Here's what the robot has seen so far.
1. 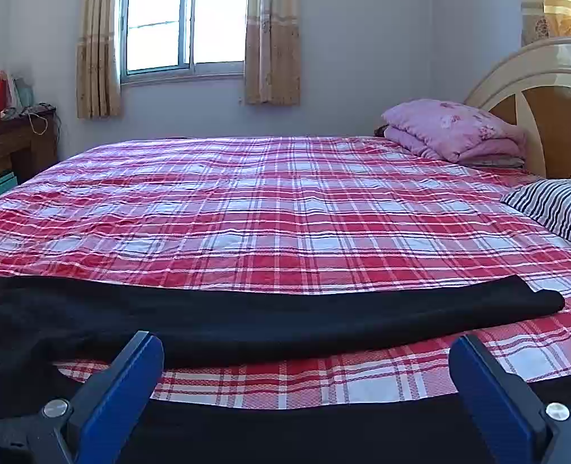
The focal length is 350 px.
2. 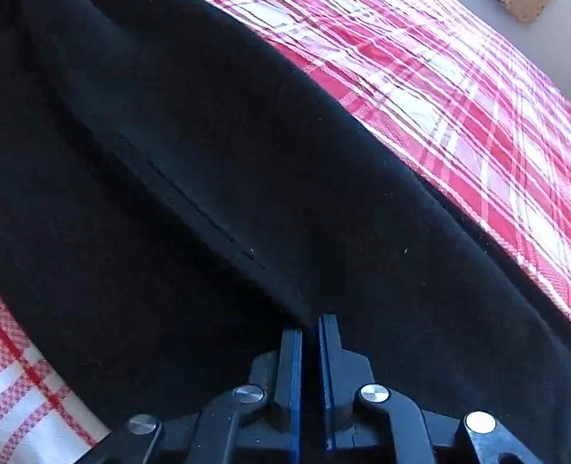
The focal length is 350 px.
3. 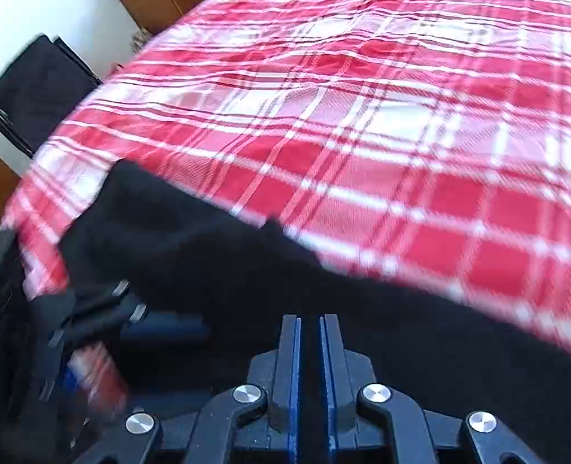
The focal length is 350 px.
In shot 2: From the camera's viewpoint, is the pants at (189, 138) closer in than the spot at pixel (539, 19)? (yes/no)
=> yes
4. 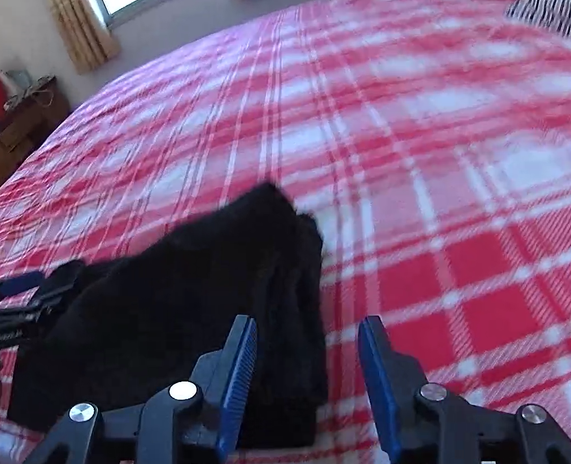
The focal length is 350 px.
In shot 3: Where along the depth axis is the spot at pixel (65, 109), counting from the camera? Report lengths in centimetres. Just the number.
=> 159
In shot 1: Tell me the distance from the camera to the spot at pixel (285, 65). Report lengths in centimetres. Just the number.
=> 206
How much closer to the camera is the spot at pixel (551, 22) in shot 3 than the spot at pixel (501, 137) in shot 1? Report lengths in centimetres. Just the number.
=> 81
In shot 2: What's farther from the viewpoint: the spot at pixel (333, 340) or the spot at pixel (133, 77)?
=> spot at pixel (133, 77)
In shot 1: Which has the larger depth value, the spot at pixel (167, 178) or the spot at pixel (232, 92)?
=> spot at pixel (232, 92)
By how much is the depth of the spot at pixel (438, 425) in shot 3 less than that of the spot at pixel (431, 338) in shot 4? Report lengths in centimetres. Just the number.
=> 8
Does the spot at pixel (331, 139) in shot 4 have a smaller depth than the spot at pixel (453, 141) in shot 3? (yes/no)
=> no
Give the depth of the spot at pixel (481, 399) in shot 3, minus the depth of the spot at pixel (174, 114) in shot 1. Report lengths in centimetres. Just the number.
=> -216
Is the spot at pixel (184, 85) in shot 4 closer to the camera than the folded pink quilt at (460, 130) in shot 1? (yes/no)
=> yes
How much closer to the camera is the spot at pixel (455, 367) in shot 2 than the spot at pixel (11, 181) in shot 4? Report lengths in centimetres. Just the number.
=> 62
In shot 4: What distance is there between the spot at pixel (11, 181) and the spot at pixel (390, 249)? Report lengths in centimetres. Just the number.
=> 102
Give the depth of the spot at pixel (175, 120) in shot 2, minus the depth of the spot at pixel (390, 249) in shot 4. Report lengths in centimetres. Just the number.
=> -5
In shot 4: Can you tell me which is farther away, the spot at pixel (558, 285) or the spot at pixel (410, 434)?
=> spot at pixel (558, 285)
